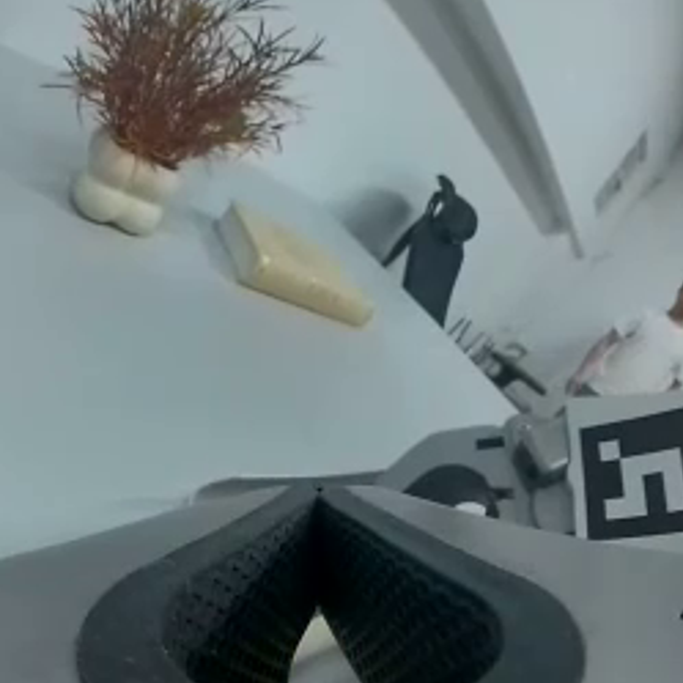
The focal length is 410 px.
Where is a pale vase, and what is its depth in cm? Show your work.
Location: (122, 193)
Edges: (86, 169), (163, 205)
Apparent span = √((163 - 86)² + (205 - 169)²) = 85 px
True span ≈ 8.2 cm
Depth = focal length × true span / apparent span = 410 × 8.2 / 85 = 39.6 cm
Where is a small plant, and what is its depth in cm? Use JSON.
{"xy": [182, 69], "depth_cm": 32.6}
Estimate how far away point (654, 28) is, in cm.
137.1
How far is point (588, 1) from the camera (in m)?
1.085
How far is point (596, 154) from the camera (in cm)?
178.8
